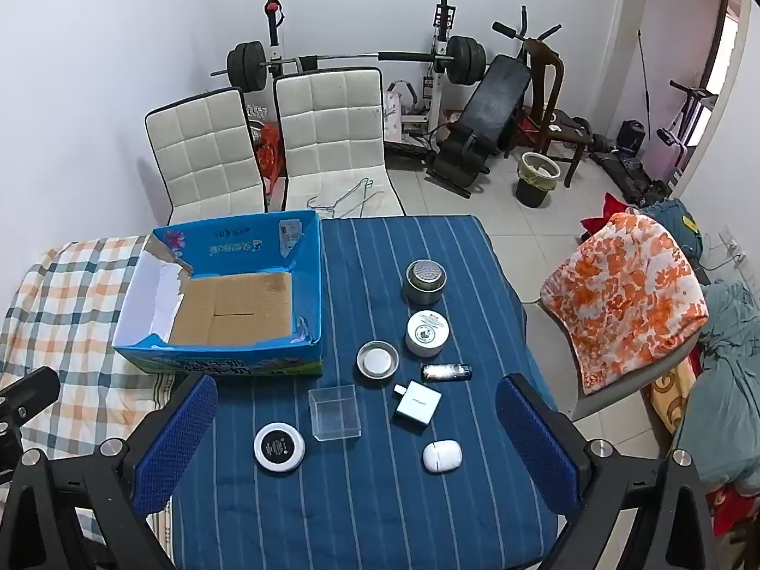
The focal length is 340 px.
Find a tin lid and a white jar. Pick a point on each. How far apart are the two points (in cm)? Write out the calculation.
Tin lid: pixel (378, 358), depth ≈ 51.8 cm
White jar: pixel (428, 333), depth ≈ 52.4 cm
Offset in the image plane ≈ 8.8 cm
Depth offset = 52.4 - 51.8 = 0.6 cm
Distance = √(offset in the image plane² + depth offset²) = √(8.8² + 0.6²) = 8.8 cm
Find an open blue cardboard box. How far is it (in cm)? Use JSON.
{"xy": [311, 283], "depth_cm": 52.3}
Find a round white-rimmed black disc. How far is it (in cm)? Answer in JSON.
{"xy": [279, 447], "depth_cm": 43.0}
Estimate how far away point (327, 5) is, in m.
1.600
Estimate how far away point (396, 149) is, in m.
2.011
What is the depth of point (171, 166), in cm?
115.2
